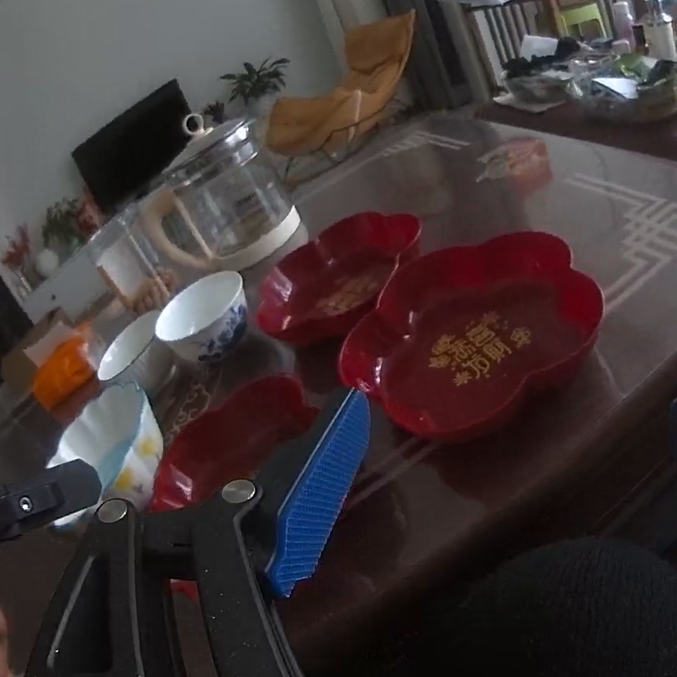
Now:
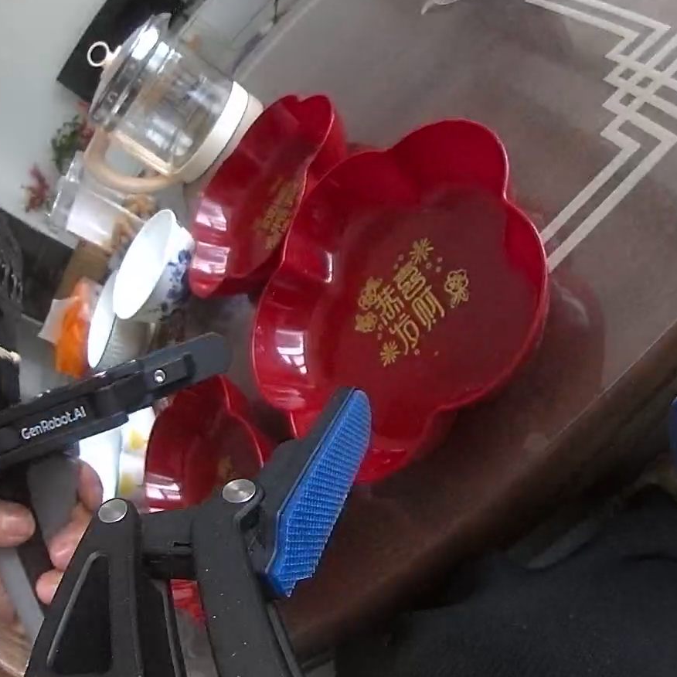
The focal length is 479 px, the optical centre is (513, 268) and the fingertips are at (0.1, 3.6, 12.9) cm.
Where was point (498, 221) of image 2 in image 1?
[553, 299]
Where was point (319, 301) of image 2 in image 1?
[395, 349]
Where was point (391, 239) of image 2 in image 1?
[463, 311]
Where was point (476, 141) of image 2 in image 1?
[548, 245]
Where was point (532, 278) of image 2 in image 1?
[587, 323]
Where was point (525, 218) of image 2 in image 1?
[592, 279]
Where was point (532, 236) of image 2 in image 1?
[595, 292]
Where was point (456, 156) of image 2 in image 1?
[529, 255]
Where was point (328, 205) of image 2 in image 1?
[419, 279]
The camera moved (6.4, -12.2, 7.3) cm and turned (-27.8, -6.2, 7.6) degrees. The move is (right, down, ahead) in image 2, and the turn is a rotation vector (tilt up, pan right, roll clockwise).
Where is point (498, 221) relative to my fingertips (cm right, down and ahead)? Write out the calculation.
Same point in image 1: (553, 299)
Lens distortion: small
Corrected for the turn = (553, 299) rotated by (27.8, 6.2, -7.6) degrees = (601, 42)
Disparity in y = 42 - 221 = -179 px
Pixels from centre = 42 - 268 = -226 px
Depth = (focal length × move down - pixels from centre × move ahead) / disparity = (479 × (-12.2) - (-226) × 7.3) / (-179) = (-5843.8 - (-1649.8)) / (-179) = -4194 / (-179) = 23.4 cm
Right of the camera = (x - centre x) × depth / focal length = (498 - 513) × 23.4 / 479 = -0.7 cm
Down from the camera = (y - centre y) × depth / focal length = (221 - 268) × 23.4 / 479 = -2.3 cm
From the fingertips = (right, down, depth) - fingertips = (-0.7, -2.3, 23.4) - (0.1, 3.6, 12.9) = (-0.8, -5.9, 10.5) cm
Would the fingertips close on that exact spot? no
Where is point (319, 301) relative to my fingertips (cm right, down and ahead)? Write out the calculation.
Same point in image 1: (395, 349)
Lens distortion: small
Corrected for the turn = (395, 349) rotated by (27.8, 6.2, -7.6) degrees = (443, 124)
Disparity in y = 124 - 301 = -177 px
Pixels from centre = 124 - 268 = -144 px
Depth = (focal length × move down - pixels from centre × move ahead) / disparity = (479 × (-12.2) - (-144) × 7.3) / (-177) = (-5843.8 - (-1051.2)) / (-177) = -4792.6 / (-177) = 27.1 cm
Right of the camera ≈ -11.7 cm
Down from the camera ≈ 2.0 cm
From the fingertips = (right, down, depth) - fingertips = (-11.7, 2.0, 27.1) - (0.1, 3.6, 12.9) = (-11.8, -1.6, 14.2) cm
Would the fingertips close on that exact spot? no
